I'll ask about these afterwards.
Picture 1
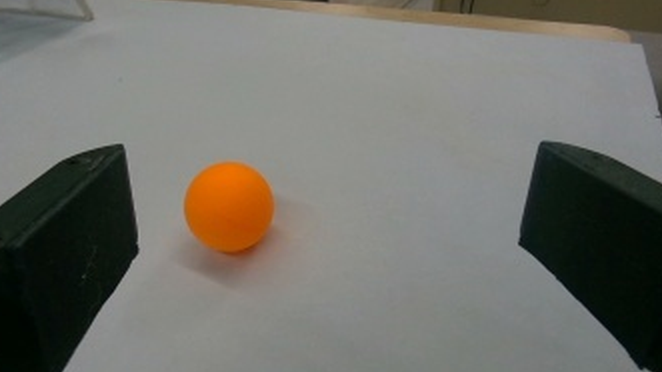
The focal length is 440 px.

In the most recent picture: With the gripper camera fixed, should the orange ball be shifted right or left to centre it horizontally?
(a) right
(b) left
(a) right
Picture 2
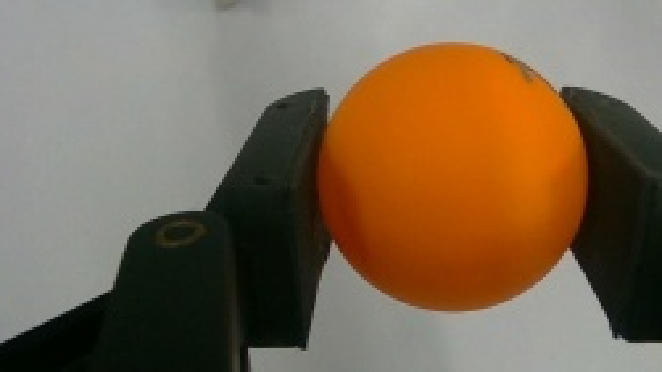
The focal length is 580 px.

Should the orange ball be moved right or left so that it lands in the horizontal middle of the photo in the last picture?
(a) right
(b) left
(b) left
